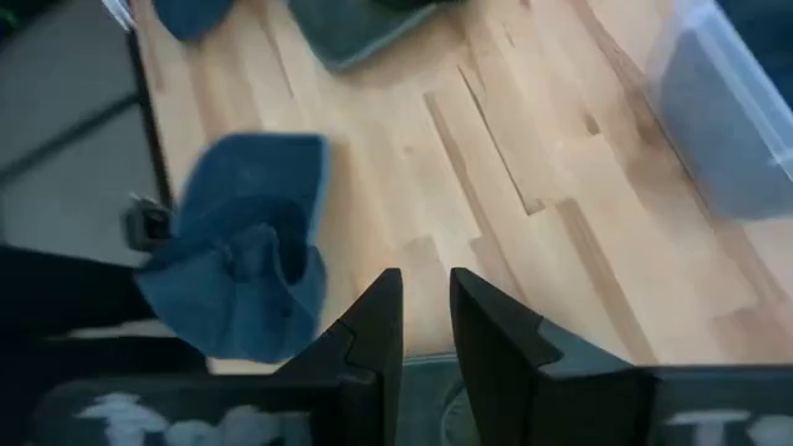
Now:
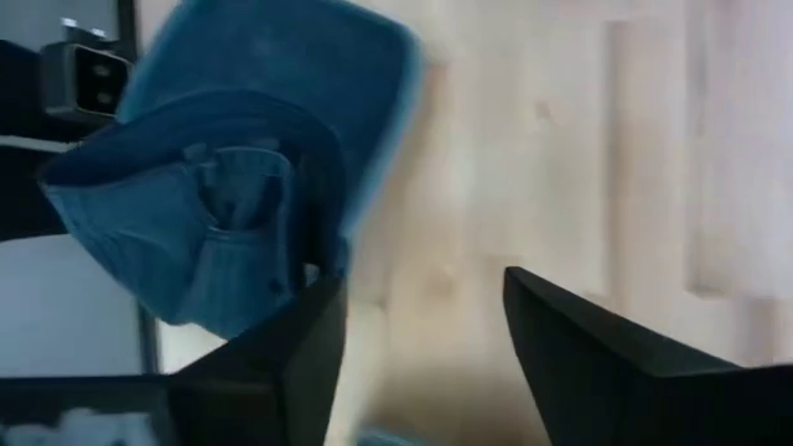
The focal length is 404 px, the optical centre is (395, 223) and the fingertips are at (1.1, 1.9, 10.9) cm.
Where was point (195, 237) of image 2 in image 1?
[227, 294]
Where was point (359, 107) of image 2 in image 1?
[306, 182]
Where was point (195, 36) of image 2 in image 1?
[206, 179]
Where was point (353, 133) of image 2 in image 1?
[307, 197]
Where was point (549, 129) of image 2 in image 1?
[414, 157]
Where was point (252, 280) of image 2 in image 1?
[269, 314]
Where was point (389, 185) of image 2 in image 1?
[329, 219]
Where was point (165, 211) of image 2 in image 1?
[206, 281]
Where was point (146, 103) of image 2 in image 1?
[187, 223]
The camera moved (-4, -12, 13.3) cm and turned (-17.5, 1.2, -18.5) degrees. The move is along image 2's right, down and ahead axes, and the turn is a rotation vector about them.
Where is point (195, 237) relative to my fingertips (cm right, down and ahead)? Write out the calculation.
In image 1: (227, 294)
Lens distortion: small
Corrected for the turn = (227, 294) rotated by (17.5, -1.2, 18.5) degrees = (221, 112)
Shift in y = 112 - 237 = -125 px
Pixels from centre = 112 - 223 = -111 px
Depth = (focal length * move down - pixels from centre * move ahead) / shift = (404 * (-12) - (-111) * 13.3) / (-125) = (-4848 - (-1476.3)) / (-125) = -3371.7 / (-125) = 27.0 cm
Right of the camera = (x - centre x) * depth / focal length = (195 - 395) * 27.0 / 404 = -13.4 cm
Down from the camera = (y - centre y) * depth / focal length = (237 - 223) * 27.0 / 404 = 0.9 cm
Offset = (right, down, depth) - fingertips = (-13.4, 0.9, 27.0) - (1.1, 1.9, 10.9) = (-14.5, -1.0, 16.1) cm
If I closed now, would that point be between the fingertips? no
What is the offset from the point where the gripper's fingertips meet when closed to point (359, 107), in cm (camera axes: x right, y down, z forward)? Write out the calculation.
In image 1: (306, 182)
Lens distortion: small
Corrected for the turn = (306, 182) rotated by (17.5, -1.2, 18.5) degrees = (329, 19)
Shift in y = 19 - 107 = -88 px
Pixels from centre = 19 - 223 = -204 px
Depth = (focal length * move down - pixels from centre * move ahead) / shift = (404 * (-12) - (-204) * 13.3) / (-88) = (-4848 - (-2713.2)) / (-88) = -2134.8 / (-88) = 24.3 cm
Right of the camera = (x - centre x) * depth / focal length = (359 - 395) * 24.3 / 404 = -2.2 cm
Down from the camera = (y - centre y) * depth / focal length = (107 - 223) * 24.3 / 404 = -7.0 cm
Offset = (right, down, depth) - fingertips = (-2.2, -7.0, 24.3) - (1.1, 1.9, 10.9) = (-3.3, -8.9, 13.4) cm
If I closed now, would that point be between the fingertips? no
